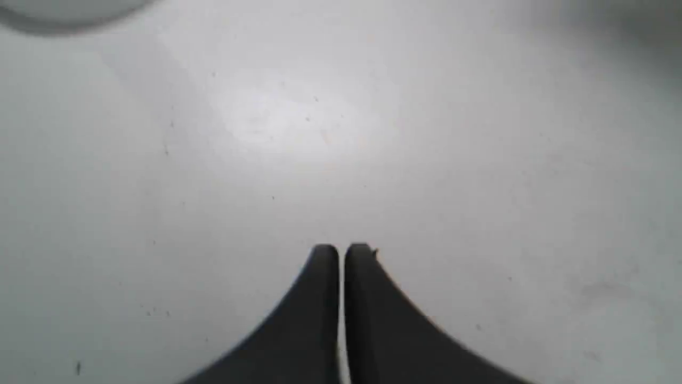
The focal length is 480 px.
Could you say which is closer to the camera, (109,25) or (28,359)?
(28,359)

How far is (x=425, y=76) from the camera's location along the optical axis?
10.16 inches

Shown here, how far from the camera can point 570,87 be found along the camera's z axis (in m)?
0.254

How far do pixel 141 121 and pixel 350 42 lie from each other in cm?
12.0

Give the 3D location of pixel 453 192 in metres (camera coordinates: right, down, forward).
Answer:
(0.058, 0.014, 0.237)

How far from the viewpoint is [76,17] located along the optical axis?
264mm

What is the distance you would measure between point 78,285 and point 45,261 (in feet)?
0.070

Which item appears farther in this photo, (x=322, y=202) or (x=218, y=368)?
(x=322, y=202)

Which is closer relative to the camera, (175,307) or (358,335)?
(358,335)

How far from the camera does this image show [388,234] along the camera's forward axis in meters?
0.231

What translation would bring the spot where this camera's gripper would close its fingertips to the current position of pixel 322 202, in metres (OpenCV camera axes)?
(-0.008, -0.010, 0.116)

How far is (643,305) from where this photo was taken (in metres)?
0.217

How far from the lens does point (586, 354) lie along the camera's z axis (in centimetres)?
21.1

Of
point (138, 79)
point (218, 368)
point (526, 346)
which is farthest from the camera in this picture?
point (138, 79)

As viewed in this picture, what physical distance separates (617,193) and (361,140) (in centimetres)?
12.7

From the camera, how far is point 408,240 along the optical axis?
0.230m

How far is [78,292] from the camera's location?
226 millimetres

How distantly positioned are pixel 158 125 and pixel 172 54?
0.137ft

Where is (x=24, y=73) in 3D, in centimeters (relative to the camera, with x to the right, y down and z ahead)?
(-17.1, -5.0, 26.5)

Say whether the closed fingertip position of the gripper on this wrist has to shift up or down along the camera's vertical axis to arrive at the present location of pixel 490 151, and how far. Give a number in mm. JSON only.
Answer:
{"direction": "up", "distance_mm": 36}

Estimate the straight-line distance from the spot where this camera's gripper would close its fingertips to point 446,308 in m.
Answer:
0.115

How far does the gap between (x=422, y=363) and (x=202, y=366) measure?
0.175 metres

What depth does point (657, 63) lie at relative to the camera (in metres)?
0.257

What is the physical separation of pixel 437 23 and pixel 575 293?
154mm

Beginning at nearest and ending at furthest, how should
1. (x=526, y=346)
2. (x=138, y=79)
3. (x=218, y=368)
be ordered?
(x=218, y=368) → (x=526, y=346) → (x=138, y=79)

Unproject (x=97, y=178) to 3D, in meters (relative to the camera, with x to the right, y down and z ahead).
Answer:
(-0.120, 0.007, 0.245)

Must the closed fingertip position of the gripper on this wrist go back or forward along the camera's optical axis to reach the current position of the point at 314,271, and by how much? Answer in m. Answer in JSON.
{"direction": "back", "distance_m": 0.022}
